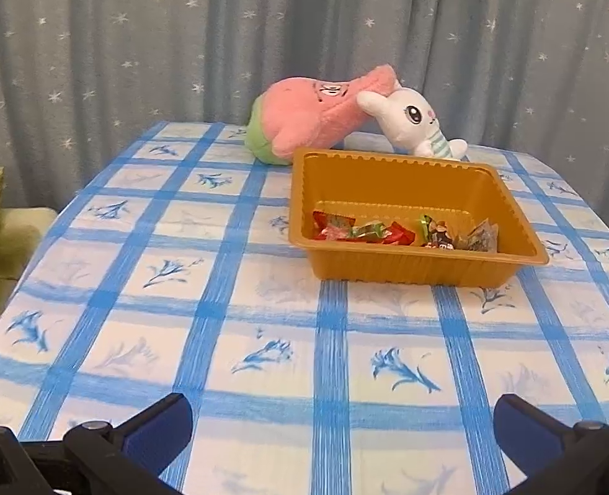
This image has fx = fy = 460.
- viewer distance to the surface at (x=160, y=224): 55 centimetres.
- the surface at (x=538, y=288) depth estimate: 49 centimetres.
- nearest to cam (the surface at (x=221, y=273)|the surface at (x=8, y=350)): The surface at (x=8, y=350).
- the surface at (x=130, y=332) depth from viewpoint: 40 centimetres.
- estimated depth of the surface at (x=472, y=37): 78 centimetres.
